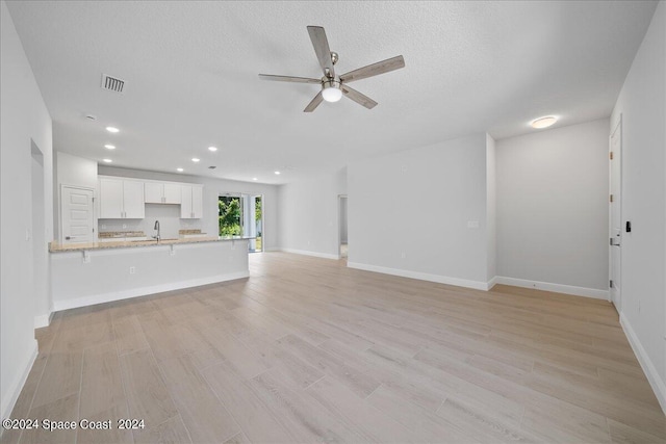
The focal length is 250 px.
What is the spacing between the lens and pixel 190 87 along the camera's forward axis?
2.71 meters

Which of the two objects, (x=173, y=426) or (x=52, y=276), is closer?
(x=173, y=426)

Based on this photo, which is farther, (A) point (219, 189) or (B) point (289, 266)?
(A) point (219, 189)

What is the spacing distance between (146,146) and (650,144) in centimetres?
667

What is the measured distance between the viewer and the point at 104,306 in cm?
358

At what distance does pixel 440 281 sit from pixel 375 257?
5.16 ft

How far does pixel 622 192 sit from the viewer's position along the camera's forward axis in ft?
8.98

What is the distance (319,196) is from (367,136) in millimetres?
4236

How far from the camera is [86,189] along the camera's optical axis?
541cm

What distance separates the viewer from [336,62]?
2.24 metres

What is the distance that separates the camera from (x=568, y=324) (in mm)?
2857

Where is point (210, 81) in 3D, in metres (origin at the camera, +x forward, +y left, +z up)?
(2.59, 1.26, 1.45)

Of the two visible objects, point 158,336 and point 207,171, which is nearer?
point 158,336

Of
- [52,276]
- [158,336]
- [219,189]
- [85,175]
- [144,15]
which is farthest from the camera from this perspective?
[219,189]

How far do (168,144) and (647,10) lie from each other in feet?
19.6

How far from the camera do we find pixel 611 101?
123 inches

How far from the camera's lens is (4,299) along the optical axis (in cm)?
160

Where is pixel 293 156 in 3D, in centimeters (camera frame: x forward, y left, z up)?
(563, 87, 147)

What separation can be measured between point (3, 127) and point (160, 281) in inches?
126

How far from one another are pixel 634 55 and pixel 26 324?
567 centimetres

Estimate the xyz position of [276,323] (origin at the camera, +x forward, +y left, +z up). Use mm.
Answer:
(2936, 663, -1192)

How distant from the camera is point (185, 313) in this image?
3287mm

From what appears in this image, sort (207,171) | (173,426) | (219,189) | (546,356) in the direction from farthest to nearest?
1. (219,189)
2. (207,171)
3. (546,356)
4. (173,426)
